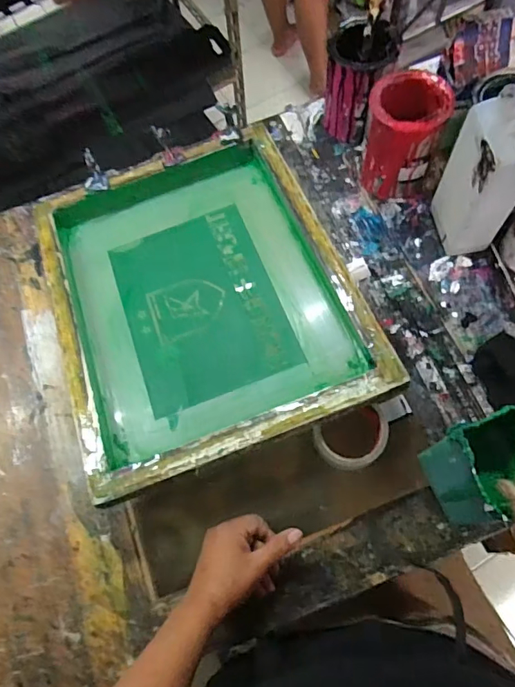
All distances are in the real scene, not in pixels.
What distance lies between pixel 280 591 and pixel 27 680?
0.324 metres

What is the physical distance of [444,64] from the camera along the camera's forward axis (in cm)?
67.8

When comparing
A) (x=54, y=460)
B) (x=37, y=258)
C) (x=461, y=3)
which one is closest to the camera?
(x=54, y=460)

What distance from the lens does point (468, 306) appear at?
674mm

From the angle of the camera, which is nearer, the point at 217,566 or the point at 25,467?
the point at 217,566

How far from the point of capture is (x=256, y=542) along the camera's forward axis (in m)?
0.576

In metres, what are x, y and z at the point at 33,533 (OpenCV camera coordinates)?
(-0.298, 0.253, 0.631)

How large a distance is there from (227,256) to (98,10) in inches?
49.56

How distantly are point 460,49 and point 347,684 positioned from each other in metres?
0.813

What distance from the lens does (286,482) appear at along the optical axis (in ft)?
2.098

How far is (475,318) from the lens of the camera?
66.5cm

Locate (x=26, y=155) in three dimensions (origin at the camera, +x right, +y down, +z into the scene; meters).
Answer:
(-0.740, -0.601, 1.518)

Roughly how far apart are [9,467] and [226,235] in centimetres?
47.1

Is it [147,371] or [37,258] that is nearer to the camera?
[147,371]

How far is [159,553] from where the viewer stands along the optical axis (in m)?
0.621

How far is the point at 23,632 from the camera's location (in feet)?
1.923

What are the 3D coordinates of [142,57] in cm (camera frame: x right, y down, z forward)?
(-40.1, -99.9, 165.4)

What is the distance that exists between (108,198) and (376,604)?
86.9 cm

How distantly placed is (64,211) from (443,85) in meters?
0.595

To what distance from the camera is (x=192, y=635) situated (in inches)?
18.32

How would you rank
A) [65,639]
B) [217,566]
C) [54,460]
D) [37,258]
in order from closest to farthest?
[217,566]
[65,639]
[54,460]
[37,258]

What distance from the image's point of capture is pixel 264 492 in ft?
2.104

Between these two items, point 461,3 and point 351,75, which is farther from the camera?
point 461,3
